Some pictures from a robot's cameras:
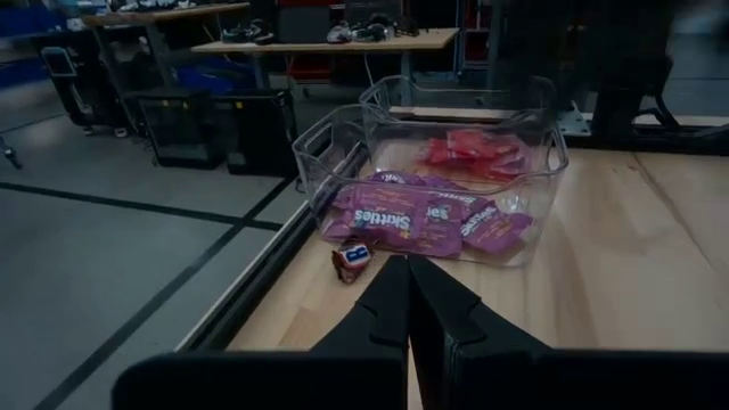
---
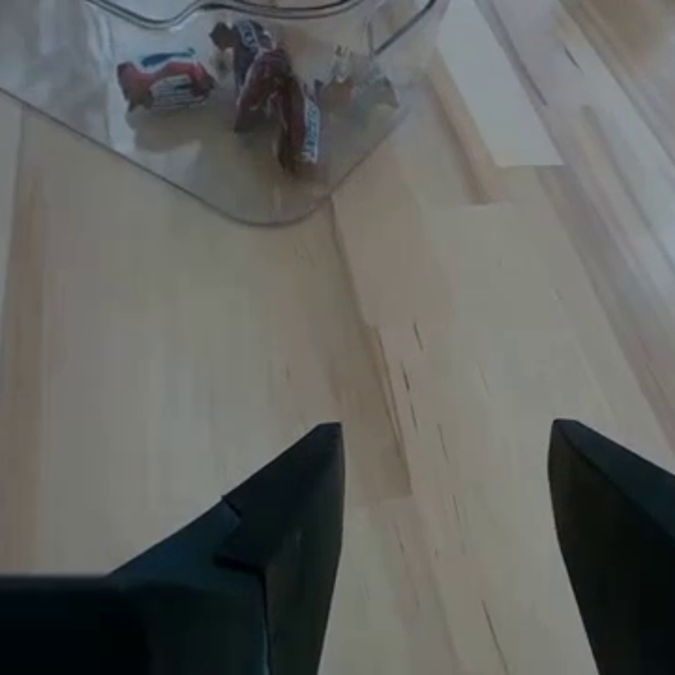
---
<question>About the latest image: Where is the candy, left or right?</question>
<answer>left</answer>
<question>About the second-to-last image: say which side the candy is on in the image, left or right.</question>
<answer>right</answer>
